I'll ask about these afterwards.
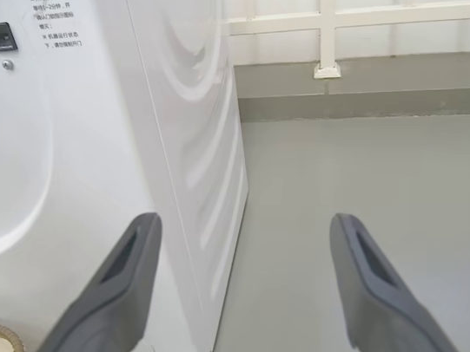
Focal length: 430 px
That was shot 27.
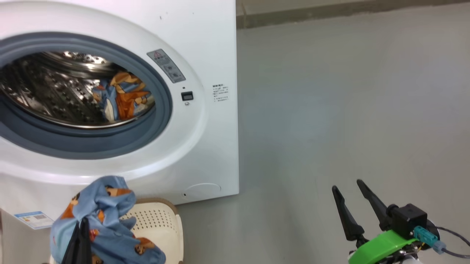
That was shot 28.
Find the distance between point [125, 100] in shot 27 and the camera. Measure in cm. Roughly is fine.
Approx. 33 centimetres.
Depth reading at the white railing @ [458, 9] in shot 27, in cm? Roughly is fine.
Approx. 97 centimetres.
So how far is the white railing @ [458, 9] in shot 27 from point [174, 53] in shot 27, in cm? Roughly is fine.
Approx. 85 centimetres.
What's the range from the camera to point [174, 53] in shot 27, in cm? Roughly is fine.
Approx. 42 centimetres.
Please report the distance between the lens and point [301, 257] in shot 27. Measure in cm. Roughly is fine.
Approx. 72 centimetres.
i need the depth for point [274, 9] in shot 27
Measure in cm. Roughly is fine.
Approx. 104 centimetres.
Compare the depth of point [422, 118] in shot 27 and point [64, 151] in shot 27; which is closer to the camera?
Point [64, 151] in shot 27.
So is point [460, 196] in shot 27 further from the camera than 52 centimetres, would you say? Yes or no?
Yes.
